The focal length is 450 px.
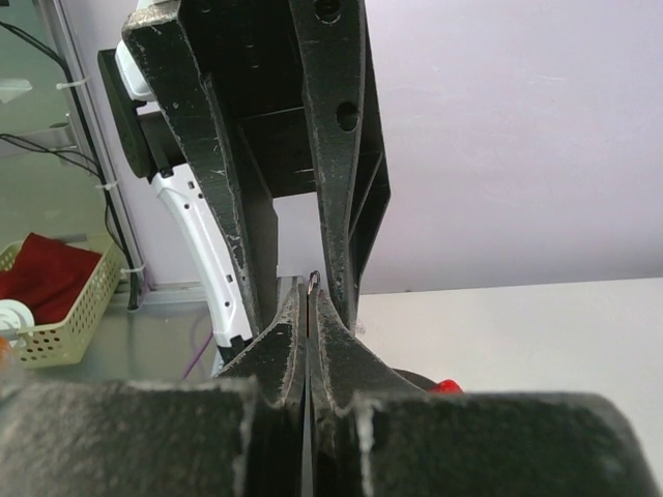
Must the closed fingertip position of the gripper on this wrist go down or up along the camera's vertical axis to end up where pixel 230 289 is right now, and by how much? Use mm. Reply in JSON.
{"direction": "down", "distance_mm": 26}

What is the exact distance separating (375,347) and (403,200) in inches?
9.91

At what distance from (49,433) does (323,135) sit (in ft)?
0.42

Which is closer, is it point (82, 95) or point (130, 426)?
point (130, 426)

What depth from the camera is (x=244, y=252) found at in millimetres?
161

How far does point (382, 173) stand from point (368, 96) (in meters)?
0.04

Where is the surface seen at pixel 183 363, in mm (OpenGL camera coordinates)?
(-217, -170, -647)

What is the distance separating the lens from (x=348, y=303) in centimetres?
15.9

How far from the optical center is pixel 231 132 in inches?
6.34

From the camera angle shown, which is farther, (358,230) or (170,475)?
(358,230)

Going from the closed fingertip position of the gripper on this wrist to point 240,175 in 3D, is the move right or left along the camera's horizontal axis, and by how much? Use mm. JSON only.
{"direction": "left", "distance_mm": 25}

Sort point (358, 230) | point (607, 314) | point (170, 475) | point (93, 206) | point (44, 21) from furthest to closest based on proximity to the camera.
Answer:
point (93, 206) → point (607, 314) → point (44, 21) → point (358, 230) → point (170, 475)

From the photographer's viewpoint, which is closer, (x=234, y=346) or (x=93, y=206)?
(x=234, y=346)

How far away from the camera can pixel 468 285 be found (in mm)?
855

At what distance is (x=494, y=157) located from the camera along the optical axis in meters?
0.73

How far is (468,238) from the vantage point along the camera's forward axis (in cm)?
80.3

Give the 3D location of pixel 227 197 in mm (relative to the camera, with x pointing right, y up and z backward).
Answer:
(-37, 18, -158)

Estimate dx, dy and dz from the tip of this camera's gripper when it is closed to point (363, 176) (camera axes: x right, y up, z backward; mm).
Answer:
(21, 46, -33)

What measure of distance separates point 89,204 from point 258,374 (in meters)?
0.80

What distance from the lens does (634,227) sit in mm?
806

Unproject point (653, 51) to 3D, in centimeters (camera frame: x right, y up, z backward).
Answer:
(46.3, 28.4, -65.7)

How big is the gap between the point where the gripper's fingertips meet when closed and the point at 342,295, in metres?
0.01

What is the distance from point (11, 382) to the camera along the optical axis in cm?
50.8

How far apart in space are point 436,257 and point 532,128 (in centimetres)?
26.3

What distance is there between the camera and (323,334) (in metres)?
0.10

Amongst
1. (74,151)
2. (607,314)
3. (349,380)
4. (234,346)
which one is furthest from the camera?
(607,314)

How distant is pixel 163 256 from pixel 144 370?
0.723ft
